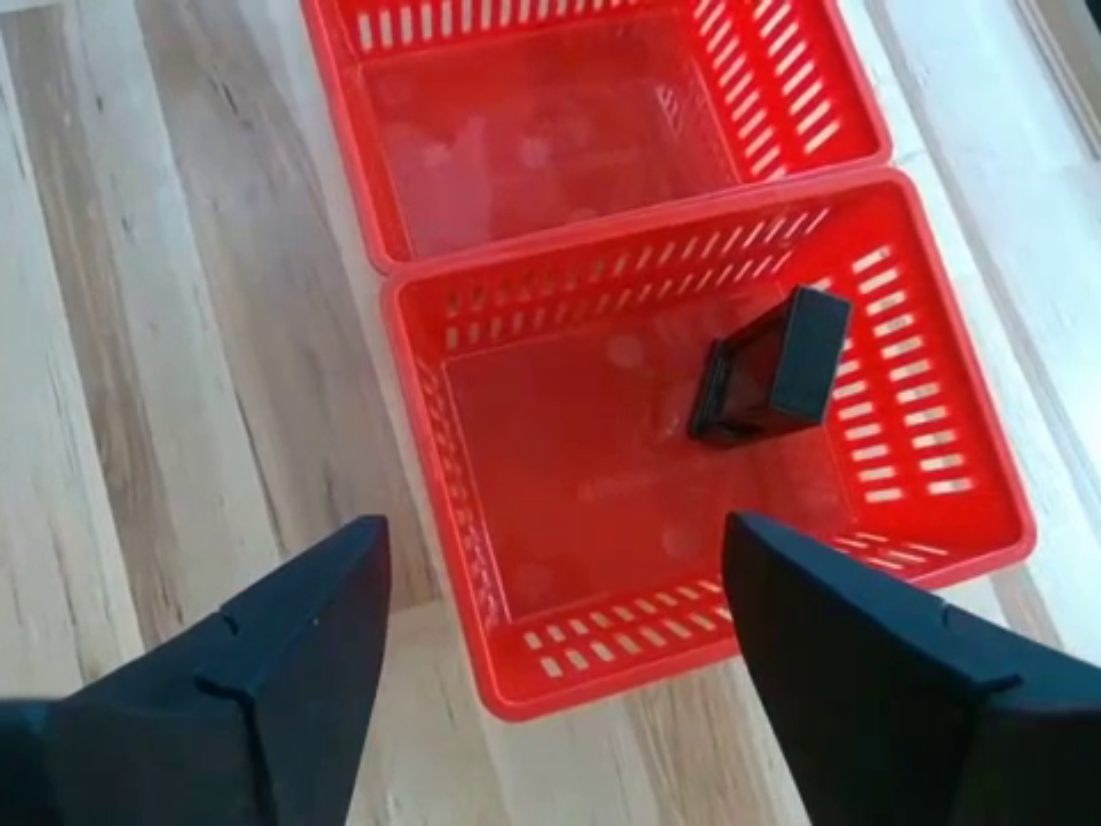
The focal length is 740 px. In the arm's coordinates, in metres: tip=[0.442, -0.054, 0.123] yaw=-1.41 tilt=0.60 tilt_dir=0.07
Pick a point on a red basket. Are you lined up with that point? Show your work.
Red basket: pixel (540, 113)
Spot straight below the gripper: (508, 567)
Gap right in the image ≈ 0.012 m
Gap up in the image ≈ 0.159 m
Image right, in the arm's axes = (cos(yaw), sin(yaw)) = (cos(-1.41), sin(-1.41)) = (0.160, -0.987)
Image up, in the arm's axes = (-sin(yaw), cos(yaw)) = (0.987, 0.160)
Move = gap right × image right + gap up × image up = 0.012 × (0.160, -0.987) + 0.159 × (0.987, 0.160) = (0.159, 0.014) m
New position = tip + move = (0.442, -0.054) + (0.159, 0.014) = (0.601, -0.040) m
Length of the move = √(0.159² + 0.014²) = 0.160 m
Lined up (within 0.02 m)? 0.160 ≥ 0.02, so no
